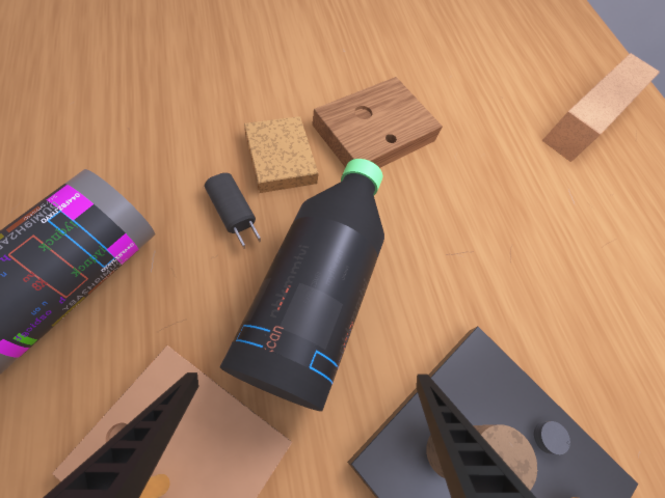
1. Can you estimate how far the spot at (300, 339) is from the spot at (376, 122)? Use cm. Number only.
22
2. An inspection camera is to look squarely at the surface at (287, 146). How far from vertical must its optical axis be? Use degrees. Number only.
0
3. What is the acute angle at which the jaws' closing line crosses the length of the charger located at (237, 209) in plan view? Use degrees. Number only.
59
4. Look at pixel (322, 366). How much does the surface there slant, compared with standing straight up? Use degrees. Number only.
45
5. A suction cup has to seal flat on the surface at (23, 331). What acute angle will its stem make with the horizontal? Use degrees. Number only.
13
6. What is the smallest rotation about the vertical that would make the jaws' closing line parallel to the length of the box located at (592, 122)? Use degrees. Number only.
44
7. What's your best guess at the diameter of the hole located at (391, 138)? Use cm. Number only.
1
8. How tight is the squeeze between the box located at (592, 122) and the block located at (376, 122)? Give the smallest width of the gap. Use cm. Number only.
11
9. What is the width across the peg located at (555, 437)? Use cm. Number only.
2
